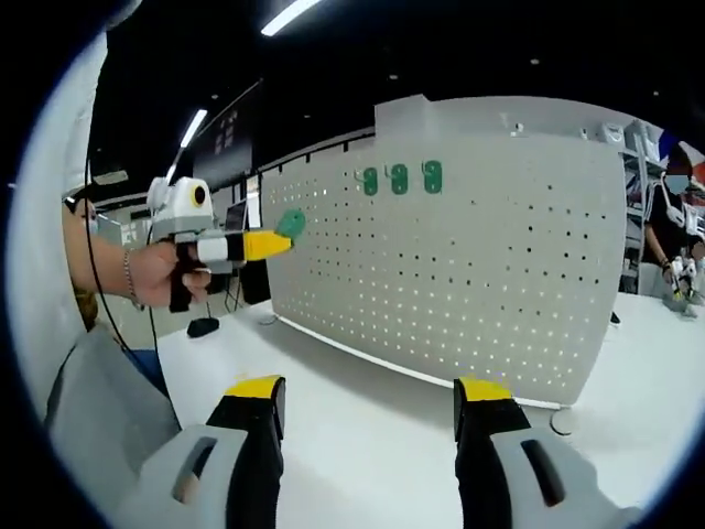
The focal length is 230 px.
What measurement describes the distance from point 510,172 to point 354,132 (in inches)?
153.32

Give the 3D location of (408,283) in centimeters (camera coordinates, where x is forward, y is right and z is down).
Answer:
(34.7, 6.4, 1.9)

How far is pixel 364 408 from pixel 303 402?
3.70 inches

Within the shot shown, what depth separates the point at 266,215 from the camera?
1.795 feet

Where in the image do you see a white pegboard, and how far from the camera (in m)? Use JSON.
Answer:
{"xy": [463, 265], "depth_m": 0.290}

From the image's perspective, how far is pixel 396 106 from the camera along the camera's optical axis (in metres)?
2.508

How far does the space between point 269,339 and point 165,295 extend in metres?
0.320

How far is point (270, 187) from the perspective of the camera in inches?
20.22

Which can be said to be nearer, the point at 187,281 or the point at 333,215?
the point at 187,281

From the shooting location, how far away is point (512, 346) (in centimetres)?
26.4

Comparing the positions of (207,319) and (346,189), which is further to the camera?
(207,319)

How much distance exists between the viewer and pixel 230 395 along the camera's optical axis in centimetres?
7.4

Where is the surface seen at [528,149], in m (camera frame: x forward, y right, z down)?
(0.202, 0.196, -0.147)

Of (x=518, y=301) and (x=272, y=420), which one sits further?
(x=518, y=301)

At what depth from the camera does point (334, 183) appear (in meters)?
0.389

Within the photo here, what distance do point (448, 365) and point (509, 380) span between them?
10.3cm

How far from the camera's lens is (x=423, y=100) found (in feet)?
7.496

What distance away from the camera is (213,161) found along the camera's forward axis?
2.431 feet
